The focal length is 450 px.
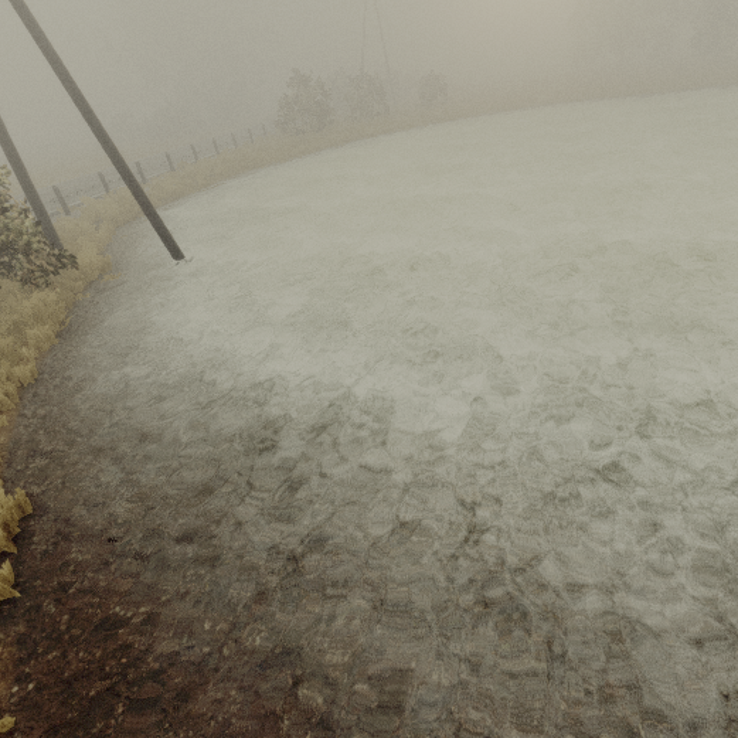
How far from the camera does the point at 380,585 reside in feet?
11.3

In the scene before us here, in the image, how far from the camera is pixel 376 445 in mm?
4885

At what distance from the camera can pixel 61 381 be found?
697 centimetres

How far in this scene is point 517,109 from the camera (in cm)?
3162

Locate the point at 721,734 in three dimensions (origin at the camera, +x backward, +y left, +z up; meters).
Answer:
(-2.40, -1.99, -2.06)

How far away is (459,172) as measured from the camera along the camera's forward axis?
17463 millimetres

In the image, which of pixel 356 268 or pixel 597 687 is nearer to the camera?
pixel 597 687

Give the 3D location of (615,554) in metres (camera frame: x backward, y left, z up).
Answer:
(-3.42, -1.93, -1.46)

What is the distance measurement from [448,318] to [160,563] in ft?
17.4

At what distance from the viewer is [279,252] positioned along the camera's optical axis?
11512 millimetres

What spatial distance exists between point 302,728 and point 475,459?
2.69m

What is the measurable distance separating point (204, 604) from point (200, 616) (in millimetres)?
104

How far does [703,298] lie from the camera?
6.97 metres

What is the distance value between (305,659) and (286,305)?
650 centimetres

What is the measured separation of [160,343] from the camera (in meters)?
7.77

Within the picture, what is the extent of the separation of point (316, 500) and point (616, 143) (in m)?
20.0

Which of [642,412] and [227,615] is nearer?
[227,615]

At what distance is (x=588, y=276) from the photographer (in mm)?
8129

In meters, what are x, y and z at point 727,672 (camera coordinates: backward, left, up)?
(-2.65, -2.22, -1.88)

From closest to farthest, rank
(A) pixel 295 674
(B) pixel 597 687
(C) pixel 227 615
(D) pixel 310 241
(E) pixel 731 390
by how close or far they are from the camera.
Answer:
(B) pixel 597 687, (A) pixel 295 674, (C) pixel 227 615, (E) pixel 731 390, (D) pixel 310 241

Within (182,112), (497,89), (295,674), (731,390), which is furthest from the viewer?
(182,112)

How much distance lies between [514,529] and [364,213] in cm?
1196

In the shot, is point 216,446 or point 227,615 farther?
point 216,446
